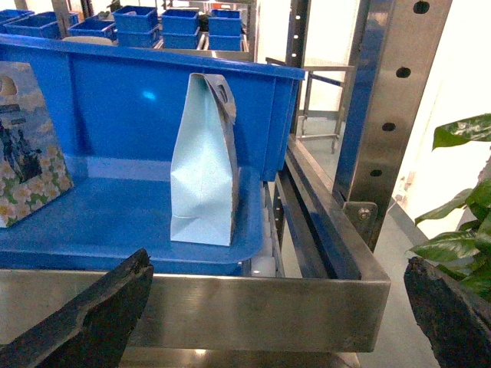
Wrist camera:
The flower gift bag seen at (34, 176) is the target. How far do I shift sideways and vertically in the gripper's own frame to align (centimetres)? 25.5 left; 8.8 down
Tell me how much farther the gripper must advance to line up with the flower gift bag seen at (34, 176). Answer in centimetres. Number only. 22.3
